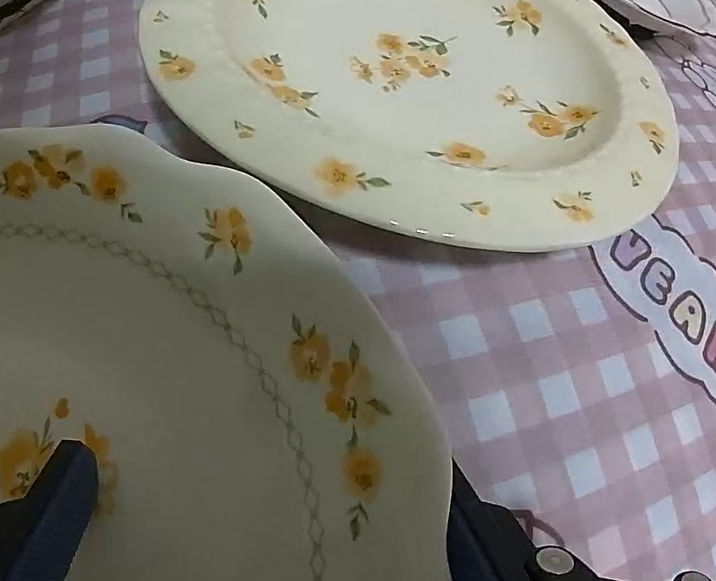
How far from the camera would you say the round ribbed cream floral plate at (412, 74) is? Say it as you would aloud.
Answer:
Twenty centimetres
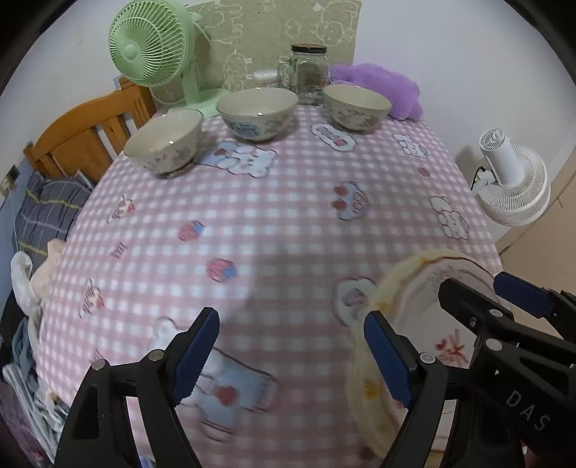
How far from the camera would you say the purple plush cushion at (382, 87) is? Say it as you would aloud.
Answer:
Thirty-five centimetres
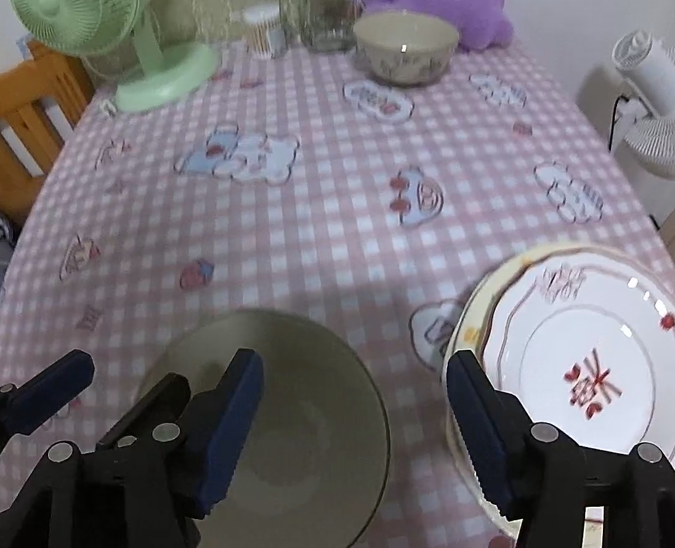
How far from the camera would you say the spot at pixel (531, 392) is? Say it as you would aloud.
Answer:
Twenty centimetres
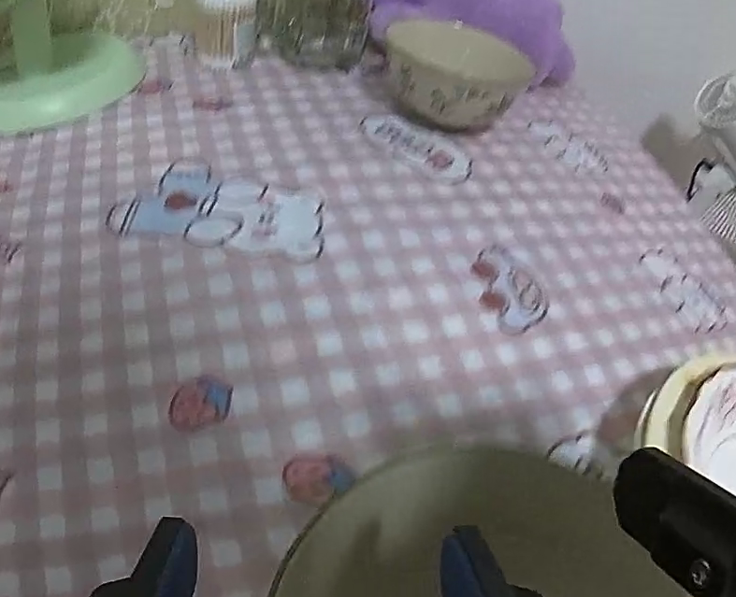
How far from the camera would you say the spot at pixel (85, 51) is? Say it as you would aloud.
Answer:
Forty-five centimetres
